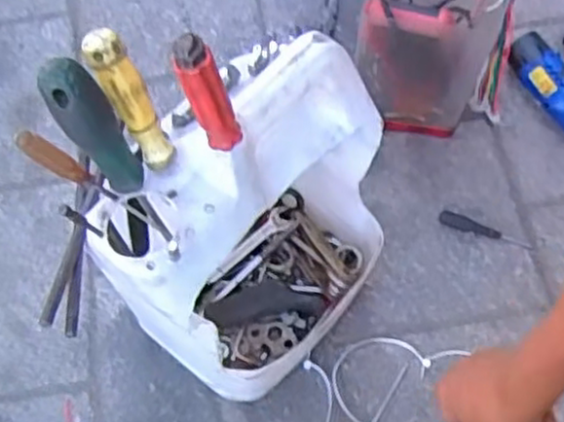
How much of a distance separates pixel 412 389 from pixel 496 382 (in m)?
0.23

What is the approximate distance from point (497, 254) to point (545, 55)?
25.3cm

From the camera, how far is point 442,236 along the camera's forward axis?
2.723ft

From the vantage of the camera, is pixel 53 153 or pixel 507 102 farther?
pixel 507 102

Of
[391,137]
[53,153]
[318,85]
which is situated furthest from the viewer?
[391,137]

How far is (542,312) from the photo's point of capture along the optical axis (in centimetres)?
79.5

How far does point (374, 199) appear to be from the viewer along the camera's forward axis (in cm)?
85.4

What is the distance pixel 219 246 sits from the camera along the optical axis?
1.600 ft

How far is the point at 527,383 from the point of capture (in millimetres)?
505

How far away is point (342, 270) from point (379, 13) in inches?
10.33

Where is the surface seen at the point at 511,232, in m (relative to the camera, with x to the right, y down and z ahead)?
(0.259, 0.025, 0.831)

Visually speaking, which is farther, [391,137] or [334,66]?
[391,137]

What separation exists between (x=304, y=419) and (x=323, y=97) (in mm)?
363

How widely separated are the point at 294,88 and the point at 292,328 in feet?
1.06

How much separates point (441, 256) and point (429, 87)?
7.46 inches

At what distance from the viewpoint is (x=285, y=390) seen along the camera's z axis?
29.90 inches

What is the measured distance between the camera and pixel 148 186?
504 millimetres

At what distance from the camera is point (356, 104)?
549mm

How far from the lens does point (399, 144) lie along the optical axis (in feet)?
2.90

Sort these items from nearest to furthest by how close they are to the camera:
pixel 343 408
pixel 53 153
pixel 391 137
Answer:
pixel 53 153 < pixel 343 408 < pixel 391 137

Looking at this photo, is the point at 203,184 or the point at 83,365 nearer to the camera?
the point at 203,184

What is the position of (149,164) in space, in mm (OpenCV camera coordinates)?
(-92, -32, 504)

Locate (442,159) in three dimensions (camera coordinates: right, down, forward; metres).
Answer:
(0.190, -0.061, 0.872)
